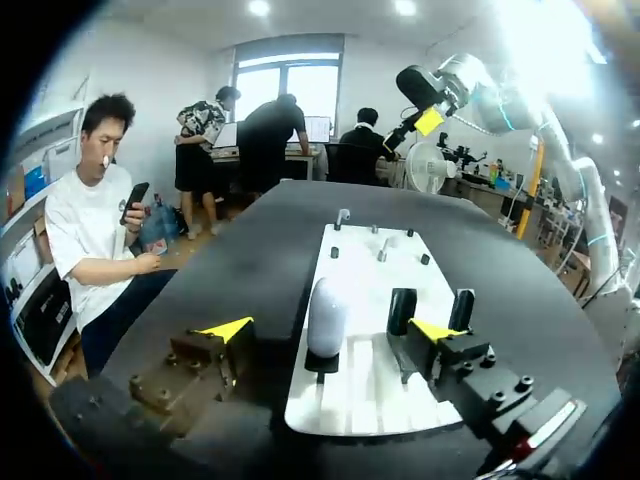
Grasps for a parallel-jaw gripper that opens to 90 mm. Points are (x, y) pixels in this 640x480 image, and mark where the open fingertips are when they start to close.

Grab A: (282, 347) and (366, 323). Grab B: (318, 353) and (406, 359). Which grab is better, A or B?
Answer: A

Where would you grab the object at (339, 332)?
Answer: [[291, 332], [362, 337]]

